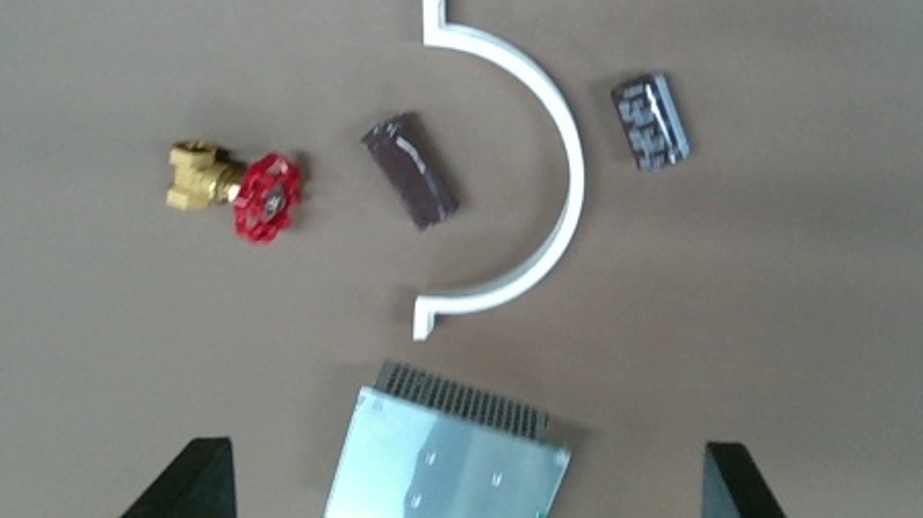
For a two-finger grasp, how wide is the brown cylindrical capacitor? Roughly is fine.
about 3 centimetres
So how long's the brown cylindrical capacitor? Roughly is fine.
about 6 centimetres
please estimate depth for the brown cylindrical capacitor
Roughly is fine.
about 44 centimetres
